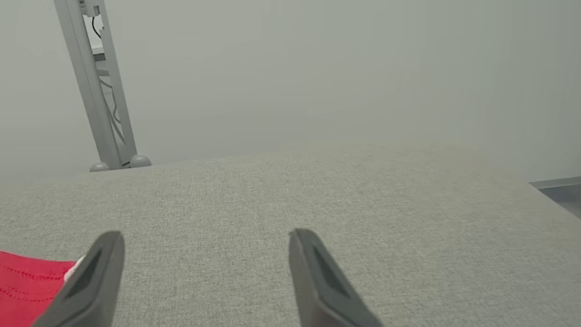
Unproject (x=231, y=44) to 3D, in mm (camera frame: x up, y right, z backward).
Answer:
(191, -94, -661)

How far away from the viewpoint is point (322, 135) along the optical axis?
0.781 metres

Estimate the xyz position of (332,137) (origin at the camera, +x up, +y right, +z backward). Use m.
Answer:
(0.047, 0.074, -0.787)

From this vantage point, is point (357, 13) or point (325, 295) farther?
point (357, 13)

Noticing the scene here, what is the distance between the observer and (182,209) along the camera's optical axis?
0.338 meters

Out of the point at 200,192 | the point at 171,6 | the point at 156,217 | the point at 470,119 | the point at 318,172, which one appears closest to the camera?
the point at 156,217

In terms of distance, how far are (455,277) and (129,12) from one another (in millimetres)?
559

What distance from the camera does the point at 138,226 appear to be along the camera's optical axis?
0.312 meters

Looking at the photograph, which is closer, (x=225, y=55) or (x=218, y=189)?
(x=218, y=189)

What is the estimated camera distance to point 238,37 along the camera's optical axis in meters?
0.657

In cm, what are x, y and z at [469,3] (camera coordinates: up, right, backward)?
(25.5, 28.0, -72.9)

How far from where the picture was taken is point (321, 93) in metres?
0.742

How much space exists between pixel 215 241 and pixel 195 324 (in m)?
0.077

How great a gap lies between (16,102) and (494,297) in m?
0.682

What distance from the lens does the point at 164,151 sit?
72.0 cm

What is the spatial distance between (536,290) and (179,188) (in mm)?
270

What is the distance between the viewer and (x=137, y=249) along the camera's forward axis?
28.4cm

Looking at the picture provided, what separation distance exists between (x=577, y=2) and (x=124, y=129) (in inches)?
30.86

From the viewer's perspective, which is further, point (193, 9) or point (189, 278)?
point (193, 9)

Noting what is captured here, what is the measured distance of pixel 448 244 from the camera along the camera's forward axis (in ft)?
0.993

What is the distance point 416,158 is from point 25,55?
573mm

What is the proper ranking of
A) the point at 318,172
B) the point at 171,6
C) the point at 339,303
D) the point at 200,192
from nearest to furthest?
1. the point at 339,303
2. the point at 200,192
3. the point at 318,172
4. the point at 171,6

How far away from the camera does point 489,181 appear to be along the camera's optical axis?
383 mm
